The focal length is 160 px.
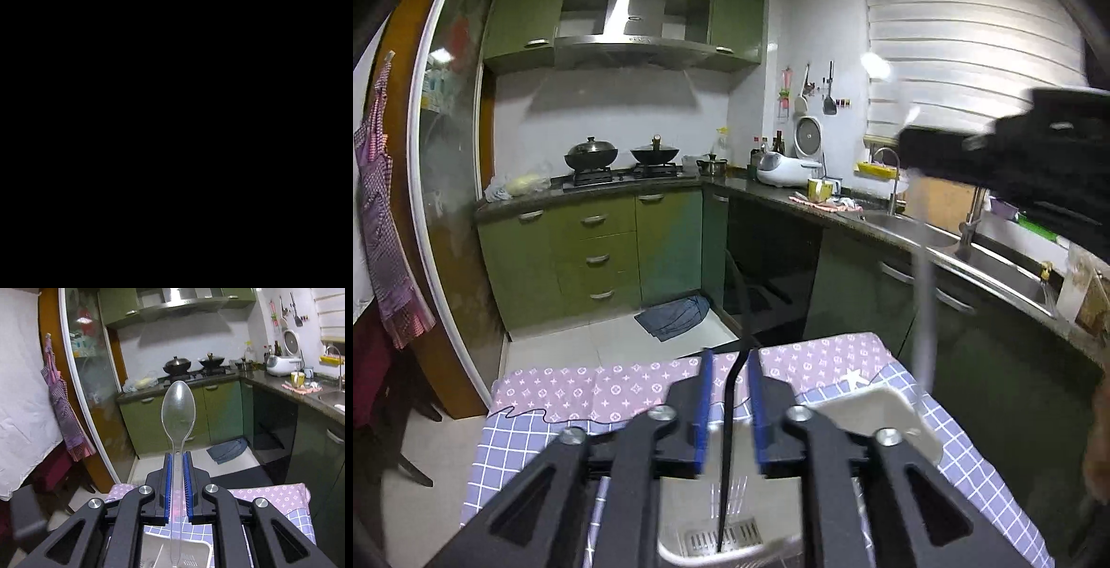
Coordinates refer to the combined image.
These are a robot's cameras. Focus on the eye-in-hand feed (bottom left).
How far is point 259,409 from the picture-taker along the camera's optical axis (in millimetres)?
1208

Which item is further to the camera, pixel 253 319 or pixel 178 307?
pixel 253 319

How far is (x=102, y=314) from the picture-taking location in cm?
133.7

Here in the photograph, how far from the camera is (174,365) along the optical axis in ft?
5.256

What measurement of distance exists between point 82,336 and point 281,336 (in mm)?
1923

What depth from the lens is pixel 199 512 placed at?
6.9 cm

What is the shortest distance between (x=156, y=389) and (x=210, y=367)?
2.090 ft

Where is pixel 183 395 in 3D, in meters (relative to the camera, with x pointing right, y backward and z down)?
(0.011, -0.153, -0.031)

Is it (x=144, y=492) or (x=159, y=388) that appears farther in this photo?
(x=159, y=388)

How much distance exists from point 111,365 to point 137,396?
0.503m

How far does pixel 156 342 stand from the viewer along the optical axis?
5.972 ft

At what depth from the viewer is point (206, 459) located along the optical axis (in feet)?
5.609

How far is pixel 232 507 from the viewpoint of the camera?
6.4cm

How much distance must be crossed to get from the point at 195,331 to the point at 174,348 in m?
0.342

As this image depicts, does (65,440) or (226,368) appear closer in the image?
(65,440)

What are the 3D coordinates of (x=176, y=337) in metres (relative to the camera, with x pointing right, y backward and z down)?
(0.047, -1.799, -1.123)

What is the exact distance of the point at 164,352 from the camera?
1881 millimetres
